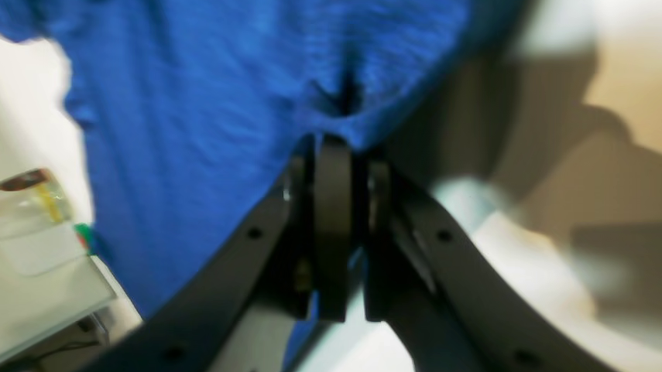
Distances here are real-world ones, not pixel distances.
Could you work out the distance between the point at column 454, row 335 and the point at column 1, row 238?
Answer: 91.4 cm
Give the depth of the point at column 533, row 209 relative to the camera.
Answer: 13.0 cm
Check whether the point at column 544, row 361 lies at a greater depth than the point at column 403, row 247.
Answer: No
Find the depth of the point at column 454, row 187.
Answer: 14.8 cm
